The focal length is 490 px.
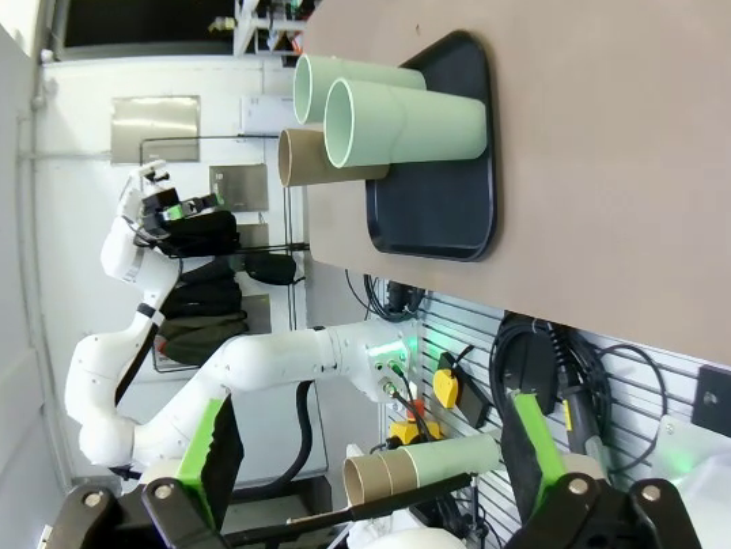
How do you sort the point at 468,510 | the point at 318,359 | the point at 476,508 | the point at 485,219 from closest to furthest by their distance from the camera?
the point at 485,219 < the point at 476,508 < the point at 468,510 < the point at 318,359

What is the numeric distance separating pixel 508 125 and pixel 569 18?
0.131m

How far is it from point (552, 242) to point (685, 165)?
0.157 metres

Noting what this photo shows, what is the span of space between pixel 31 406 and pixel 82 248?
1.384 m

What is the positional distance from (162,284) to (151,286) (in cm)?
2.5

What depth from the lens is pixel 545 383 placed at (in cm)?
63.3

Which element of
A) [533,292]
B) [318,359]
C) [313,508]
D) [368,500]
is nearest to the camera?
[533,292]

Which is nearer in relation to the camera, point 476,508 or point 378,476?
point 378,476

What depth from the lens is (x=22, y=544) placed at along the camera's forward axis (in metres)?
2.421

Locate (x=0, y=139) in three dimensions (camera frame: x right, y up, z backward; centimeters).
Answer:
(-264.7, 97.6, -277.3)

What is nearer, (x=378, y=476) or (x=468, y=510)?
(x=378, y=476)

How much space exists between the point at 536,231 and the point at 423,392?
59.3 cm

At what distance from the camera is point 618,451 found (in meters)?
0.521

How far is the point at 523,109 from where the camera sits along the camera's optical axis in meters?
0.440

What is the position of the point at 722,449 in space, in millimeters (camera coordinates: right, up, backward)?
(348, -171, -368)

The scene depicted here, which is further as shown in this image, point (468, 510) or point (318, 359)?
point (318, 359)

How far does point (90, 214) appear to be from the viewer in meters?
3.641

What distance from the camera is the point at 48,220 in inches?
138.23

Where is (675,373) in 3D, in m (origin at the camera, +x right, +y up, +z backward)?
(0.329, -0.105, -0.442)

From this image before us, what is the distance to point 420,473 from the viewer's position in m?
0.695

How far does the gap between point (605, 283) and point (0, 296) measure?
3728 millimetres

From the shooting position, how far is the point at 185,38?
12.697 ft

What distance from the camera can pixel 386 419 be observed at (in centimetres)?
108.8
